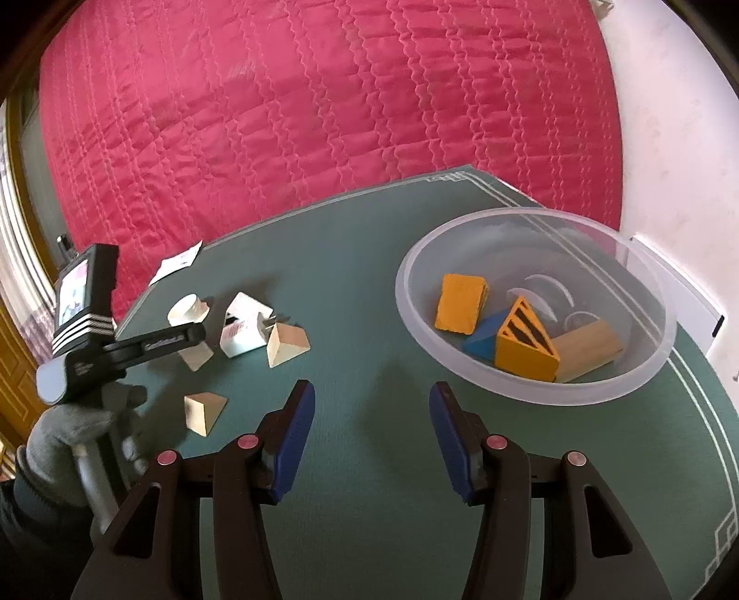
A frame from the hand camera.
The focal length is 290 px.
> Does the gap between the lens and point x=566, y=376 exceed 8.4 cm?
yep
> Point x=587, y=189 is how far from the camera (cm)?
52.9 cm
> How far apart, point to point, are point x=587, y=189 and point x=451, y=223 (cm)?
60.2 cm
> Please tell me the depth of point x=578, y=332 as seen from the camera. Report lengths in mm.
150 mm
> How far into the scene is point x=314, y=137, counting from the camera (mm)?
492 mm
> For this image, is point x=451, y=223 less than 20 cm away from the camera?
nope
